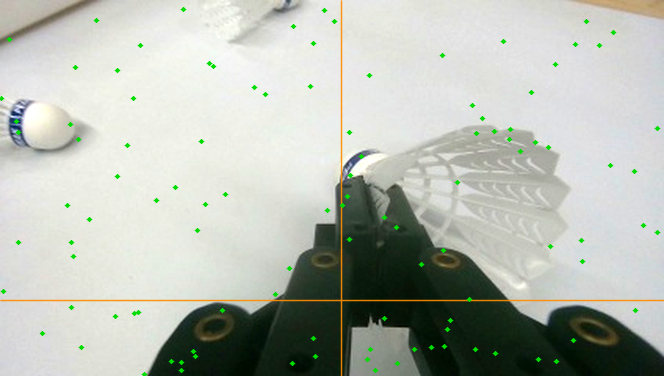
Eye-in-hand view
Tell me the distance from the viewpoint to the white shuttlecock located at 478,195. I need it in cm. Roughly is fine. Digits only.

14

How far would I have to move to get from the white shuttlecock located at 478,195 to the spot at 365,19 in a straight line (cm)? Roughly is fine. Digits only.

21

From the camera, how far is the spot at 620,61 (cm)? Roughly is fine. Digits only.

25

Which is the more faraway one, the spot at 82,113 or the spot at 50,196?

spot at 82,113

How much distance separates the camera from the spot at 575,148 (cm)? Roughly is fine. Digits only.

20

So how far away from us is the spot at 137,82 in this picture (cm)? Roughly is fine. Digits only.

23

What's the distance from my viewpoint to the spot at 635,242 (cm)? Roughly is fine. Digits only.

16

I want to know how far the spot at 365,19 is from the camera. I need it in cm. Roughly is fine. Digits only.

29

